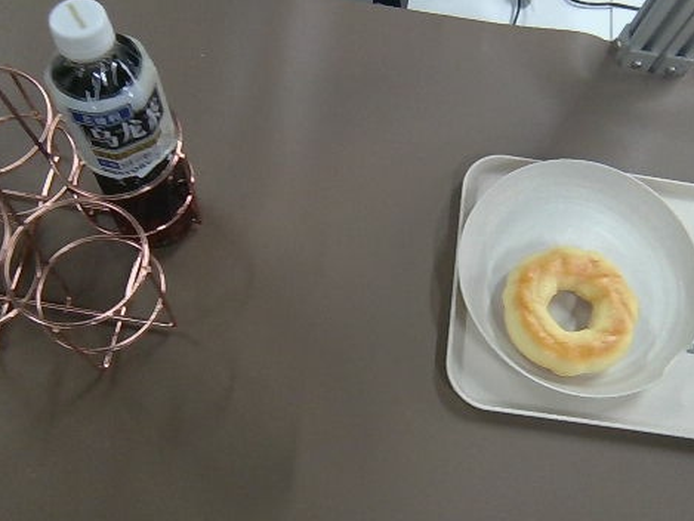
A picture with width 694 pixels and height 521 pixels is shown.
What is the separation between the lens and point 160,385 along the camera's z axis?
0.51m

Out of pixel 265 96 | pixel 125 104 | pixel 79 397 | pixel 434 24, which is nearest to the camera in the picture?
pixel 125 104

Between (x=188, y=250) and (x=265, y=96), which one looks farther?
(x=265, y=96)

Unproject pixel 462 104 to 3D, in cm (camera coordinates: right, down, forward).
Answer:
(10.3, -13.9, 62.5)

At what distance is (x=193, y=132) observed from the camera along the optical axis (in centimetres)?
59.4

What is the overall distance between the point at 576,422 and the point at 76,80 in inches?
16.38

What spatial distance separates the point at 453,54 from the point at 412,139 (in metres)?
0.10

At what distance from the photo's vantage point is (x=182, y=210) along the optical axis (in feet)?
1.69

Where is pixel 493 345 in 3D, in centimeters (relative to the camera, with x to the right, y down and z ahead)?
(10.9, 6.4, 51.2)

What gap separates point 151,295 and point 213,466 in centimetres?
14.2

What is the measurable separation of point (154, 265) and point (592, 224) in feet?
1.19

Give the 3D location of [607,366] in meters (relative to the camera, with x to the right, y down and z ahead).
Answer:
(0.196, 0.080, 0.516)

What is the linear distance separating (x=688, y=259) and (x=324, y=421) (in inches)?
12.64

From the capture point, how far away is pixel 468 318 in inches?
21.32

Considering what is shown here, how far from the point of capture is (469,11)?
2.624 feet

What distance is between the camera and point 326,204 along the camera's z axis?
1.889ft

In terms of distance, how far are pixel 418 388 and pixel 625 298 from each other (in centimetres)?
17.3

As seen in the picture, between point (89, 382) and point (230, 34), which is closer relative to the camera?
point (89, 382)

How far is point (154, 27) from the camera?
63.3 cm

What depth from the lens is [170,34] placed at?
63.2 centimetres

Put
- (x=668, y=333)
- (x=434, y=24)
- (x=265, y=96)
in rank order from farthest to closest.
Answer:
(x=434, y=24)
(x=265, y=96)
(x=668, y=333)

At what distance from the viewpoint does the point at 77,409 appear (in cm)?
49.7

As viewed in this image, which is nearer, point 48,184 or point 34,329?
point 34,329
